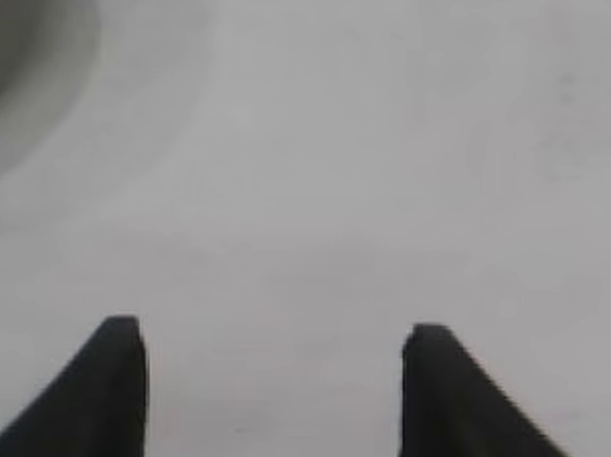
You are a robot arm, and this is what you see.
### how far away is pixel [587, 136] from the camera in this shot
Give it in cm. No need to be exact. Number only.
37

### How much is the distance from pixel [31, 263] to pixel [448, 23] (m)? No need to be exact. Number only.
0.18

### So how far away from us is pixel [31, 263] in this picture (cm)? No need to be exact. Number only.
34

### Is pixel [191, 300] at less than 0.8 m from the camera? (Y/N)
Y

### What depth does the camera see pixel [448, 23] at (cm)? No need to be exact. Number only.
41

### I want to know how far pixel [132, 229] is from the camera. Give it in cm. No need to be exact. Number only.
35

